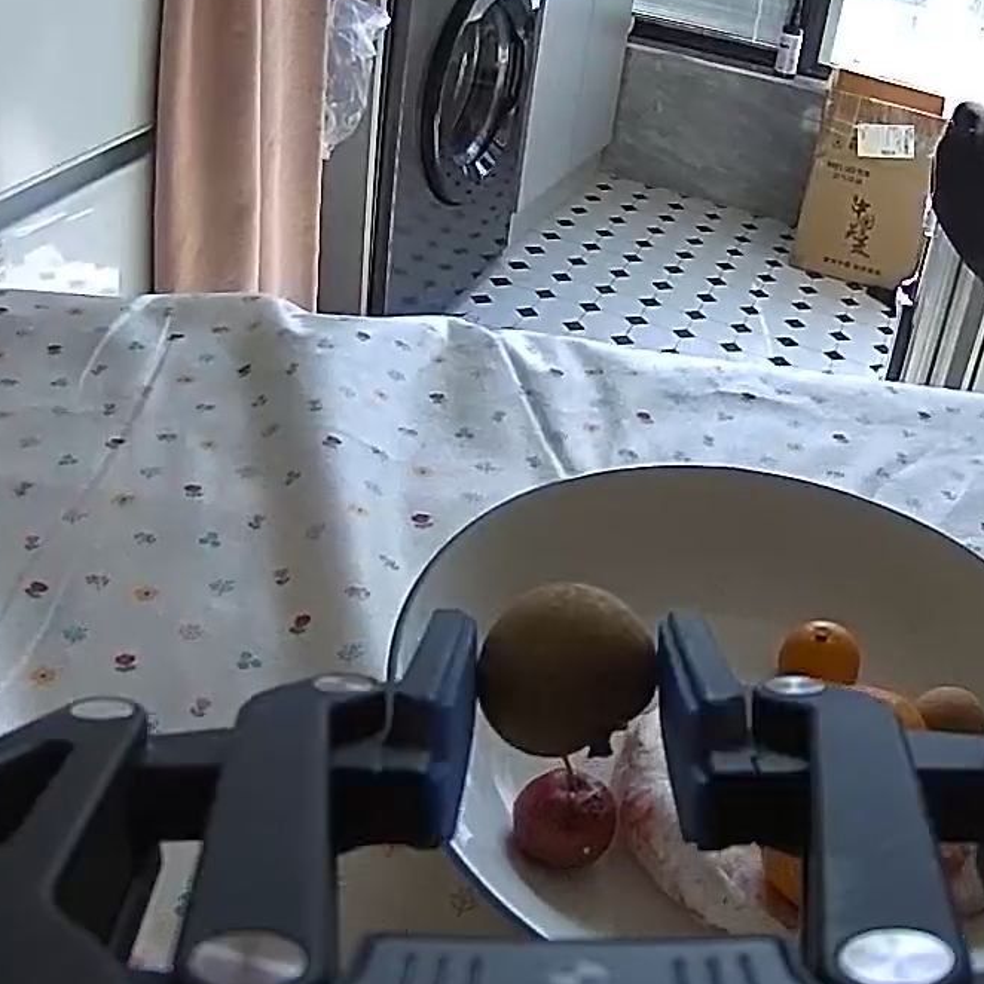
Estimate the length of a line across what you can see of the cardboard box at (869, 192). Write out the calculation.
Physical size ~ 47.5 cm
Opposite edges: (849, 280), (895, 83)
Size in the image = sqrt((895 - 849)**2 + (280 - 83)**2) = 202 px
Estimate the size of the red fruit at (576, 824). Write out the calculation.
Physical size ~ 2.6 cm
Opposite edges: (514, 802), (614, 838)
Size in the image = sqrt((614 - 514)**2 + (838 - 802)**2) = 106 px
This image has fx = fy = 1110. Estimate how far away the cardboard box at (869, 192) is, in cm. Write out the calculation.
Depth = focal length * physical size / size in the image = 1110 * 47.5 / 202 = 261.0 cm
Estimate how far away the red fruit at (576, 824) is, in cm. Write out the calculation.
Depth = focal length * physical size / size in the image = 1110 * 2.6 / 106 = 27.2 cm
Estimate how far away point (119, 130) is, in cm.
108.5
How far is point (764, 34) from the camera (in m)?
2.777
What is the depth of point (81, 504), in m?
0.361
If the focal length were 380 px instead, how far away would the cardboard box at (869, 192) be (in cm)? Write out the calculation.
Depth = focal length * physical size / size in the image = 380 * 47.5 / 202 = 89.4 cm
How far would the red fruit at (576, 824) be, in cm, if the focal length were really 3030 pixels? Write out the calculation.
Depth = focal length * physical size / size in the image = 3030 * 2.6 / 106 = 74.3 cm
